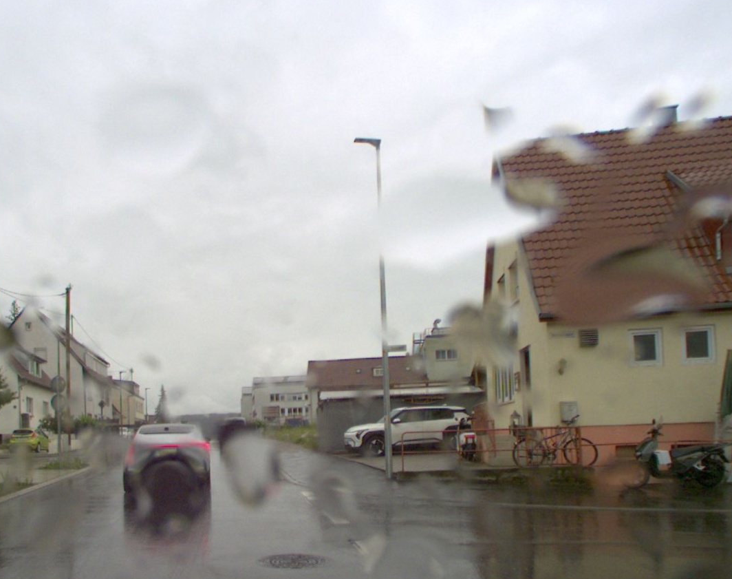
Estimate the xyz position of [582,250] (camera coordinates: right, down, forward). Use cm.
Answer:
(503, -76, 1866)

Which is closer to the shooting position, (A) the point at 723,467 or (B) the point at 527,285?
(A) the point at 723,467

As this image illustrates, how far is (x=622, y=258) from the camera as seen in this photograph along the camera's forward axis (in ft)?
60.5

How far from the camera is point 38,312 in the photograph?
184 ft

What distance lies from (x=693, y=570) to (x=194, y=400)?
11730 mm

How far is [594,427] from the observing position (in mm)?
16802

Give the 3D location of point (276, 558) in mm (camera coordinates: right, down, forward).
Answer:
(-981, 2873, 6908)

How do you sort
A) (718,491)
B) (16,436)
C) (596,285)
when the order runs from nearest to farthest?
(718,491) → (596,285) → (16,436)

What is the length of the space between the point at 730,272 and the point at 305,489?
11.0 metres

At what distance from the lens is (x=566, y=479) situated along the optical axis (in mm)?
15278

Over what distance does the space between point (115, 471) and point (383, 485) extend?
5709mm

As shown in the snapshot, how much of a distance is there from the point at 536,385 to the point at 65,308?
27902 millimetres

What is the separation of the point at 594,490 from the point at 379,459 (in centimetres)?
577

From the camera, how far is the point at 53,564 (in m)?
6.16

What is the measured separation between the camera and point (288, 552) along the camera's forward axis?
7.21m

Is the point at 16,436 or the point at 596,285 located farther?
the point at 16,436

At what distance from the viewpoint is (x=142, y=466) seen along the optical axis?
1307cm

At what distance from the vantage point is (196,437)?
44.8 feet

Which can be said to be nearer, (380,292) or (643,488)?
(643,488)

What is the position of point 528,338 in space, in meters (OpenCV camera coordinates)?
(4.03, 1.41, 19.12)

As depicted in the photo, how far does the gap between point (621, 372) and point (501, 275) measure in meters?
6.71

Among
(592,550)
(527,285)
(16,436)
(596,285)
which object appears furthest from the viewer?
(16,436)

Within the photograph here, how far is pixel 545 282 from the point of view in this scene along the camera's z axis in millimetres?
17872
